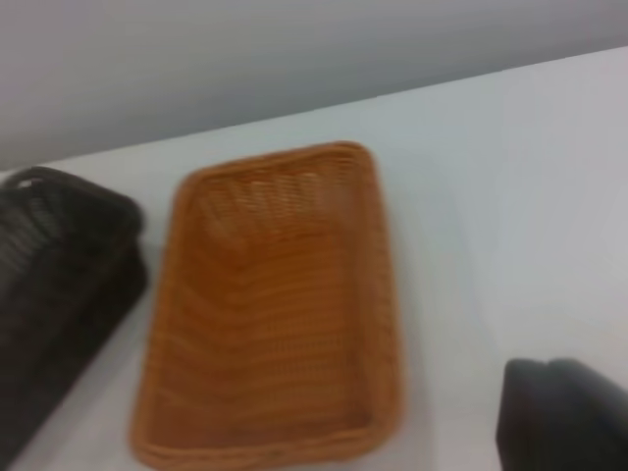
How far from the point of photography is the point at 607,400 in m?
0.107

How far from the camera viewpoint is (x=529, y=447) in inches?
3.40
